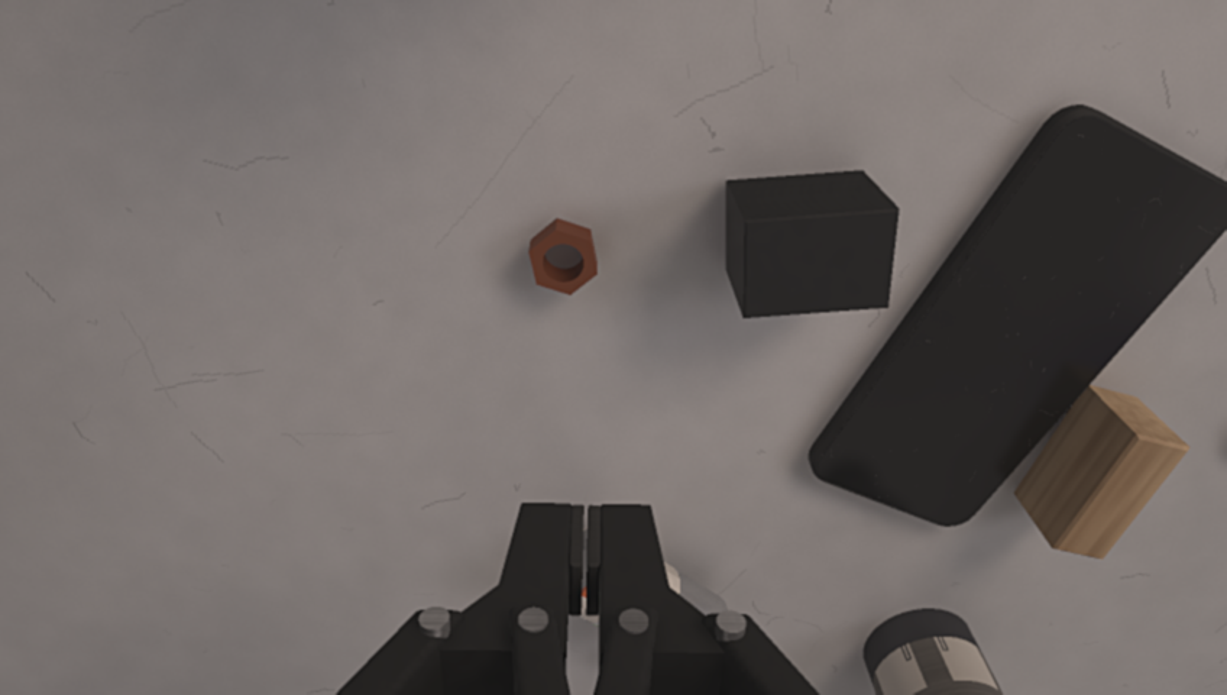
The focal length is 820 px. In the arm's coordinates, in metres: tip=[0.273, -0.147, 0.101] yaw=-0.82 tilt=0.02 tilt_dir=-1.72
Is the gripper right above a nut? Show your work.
Nut: pixel (563, 275)
Going straight down, the gripper lands at: (586, 270)
Gap right in the picture ≈ -0.008 m
Gap up in the picture ≈ 0.000 m
Picture right, in the arm's axes = (cos(yaw), sin(yaw)) = (cos(-0.82), sin(-0.82)) = (0.682, -0.731)
Picture up, in the arm's axes = (-sin(yaw), cos(yaw)) = (0.731, 0.682)
Move = gap right · picture right + gap up · picture up = -0.008 · (0.682, -0.731) + 0.000 · (0.731, 0.682) = (-0.005, 0.006) m
New position = tip + move = (0.273, -0.147) + (-0.005, 0.006) = (0.268, -0.141) m
Distance to move = √((-0.005)² + 0.006²) = 0.008 m
Lined up (within 0.02 m)? 0.008 < 0.02, so yes
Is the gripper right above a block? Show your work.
Block: pixel (809, 243)
Going straight down, the gripper lands at: (586, 270)
Gap right in the picture ≈ 0.059 m
Gap up in the picture ≈ 0.025 m
Picture right, in the arm's axes = (cos(yaw), sin(yaw)) = (cos(-0.82), sin(-0.82)) = (0.682, -0.731)
Picture up, in the arm's axes = (-sin(yaw), cos(yaw)) = (0.731, 0.682)
Move = gap right · picture right + gap up · picture up = 0.059 · (0.682, -0.731) + 0.025 · (0.731, 0.682) = (0.059, -0.026) m
New position = tip + move = (0.273, -0.147) + (0.059, -0.026) = (0.332, -0.173) m
Distance to move = √(0.059² + (-0.026)²) = 0.064 m
Lined up (within 0.02 m)? 0.064 ≥ 0.02, so no
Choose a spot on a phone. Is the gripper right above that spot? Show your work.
Phone: pixel (1022, 316)
Going straight down, the gripper lands at: (586, 270)
Gap right in the picture ≈ 0.140 m
Gap up in the picture ≈ -0.009 m
Picture right, in the arm's axes = (cos(yaw), sin(yaw)) = (cos(-0.82), sin(-0.82)) = (0.682, -0.731)
Picture up, in the arm's axes = (-sin(yaw), cos(yaw)) = (0.731, 0.682)
Move = gap right · picture right + gap up · picture up = 0.140 · (0.682, -0.731) + (-0.009) · (0.731, 0.682) = (0.089, -0.108) m
New position = tip + move = (0.273, -0.147) + (0.089, -0.108) = (0.362, -0.255) m
Distance to move = √(0.089² + (-0.108)²) = 0.140 m
Lined up (within 0.02 m)? 0.140 ≥ 0.02, so no
